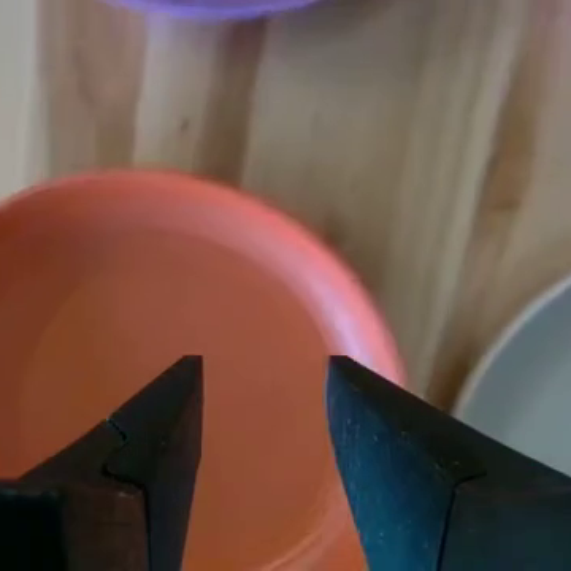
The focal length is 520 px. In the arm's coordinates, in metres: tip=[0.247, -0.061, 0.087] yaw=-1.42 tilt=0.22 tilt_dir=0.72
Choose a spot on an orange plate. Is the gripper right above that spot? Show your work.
Orange plate: pixel (124, 332)
Spot straight below the gripper: (279, 302)
Error right in the picture ≈ -0.064 m
Error up in the picture ≈ -0.017 m
Picture right, in the arm's axes = (cos(yaw), sin(yaw)) = (cos(-1.42), sin(-1.42)) = (0.150, -0.989)
Picture up, in the arm's axes = (-sin(yaw), cos(yaw)) = (0.989, 0.150)
Move = error right · picture right + error up · picture up = -0.064 · (0.150, -0.989) + (-0.017) · (0.989, 0.150) = (-0.026, 0.061) m
Goal = tip + move = (0.247, -0.061) + (-0.026, 0.061) = (0.221, 0.000) m
Distance to move = √((-0.026)² + 0.061²) = 0.066 m
Lined up (within 0.02 m)? 0.066 ≥ 0.02, so no
